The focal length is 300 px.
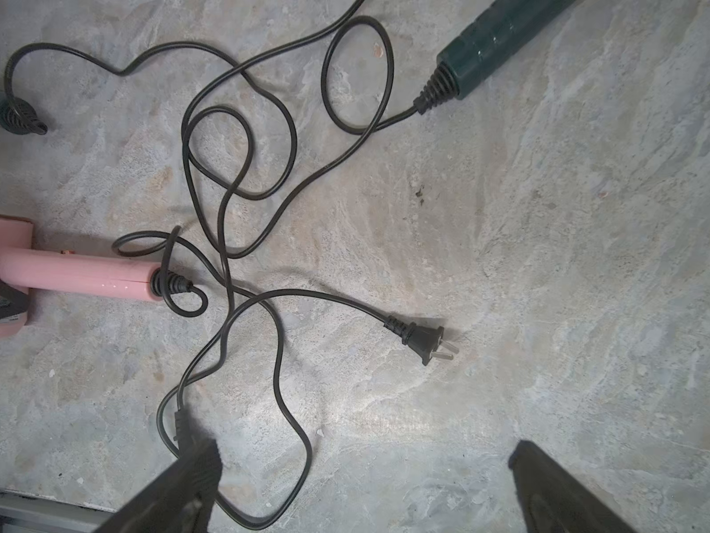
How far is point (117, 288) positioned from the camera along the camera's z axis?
0.279 meters

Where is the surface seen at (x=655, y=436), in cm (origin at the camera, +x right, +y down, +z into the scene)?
(21.4, 11.2, 19.9)

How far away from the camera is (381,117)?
0.253m

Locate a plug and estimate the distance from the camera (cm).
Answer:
(426, 340), 22.3 cm

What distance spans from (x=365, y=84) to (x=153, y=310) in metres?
0.280

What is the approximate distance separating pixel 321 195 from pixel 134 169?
0.649 feet

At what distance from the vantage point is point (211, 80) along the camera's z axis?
292 mm

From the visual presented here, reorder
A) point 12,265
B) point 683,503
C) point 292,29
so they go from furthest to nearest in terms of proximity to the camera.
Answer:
point 12,265
point 292,29
point 683,503

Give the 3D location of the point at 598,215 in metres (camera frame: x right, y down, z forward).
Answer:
(0.177, -0.034, 0.213)

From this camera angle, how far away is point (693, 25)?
0.675 feet

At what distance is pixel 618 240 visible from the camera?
0.210m

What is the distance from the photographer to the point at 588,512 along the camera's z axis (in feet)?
0.199

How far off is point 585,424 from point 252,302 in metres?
0.280

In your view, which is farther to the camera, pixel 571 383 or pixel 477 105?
pixel 477 105

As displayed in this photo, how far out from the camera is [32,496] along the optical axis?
1.092 ft

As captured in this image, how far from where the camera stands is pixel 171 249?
28.6cm

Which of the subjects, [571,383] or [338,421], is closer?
[571,383]

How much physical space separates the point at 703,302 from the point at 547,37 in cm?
20.6
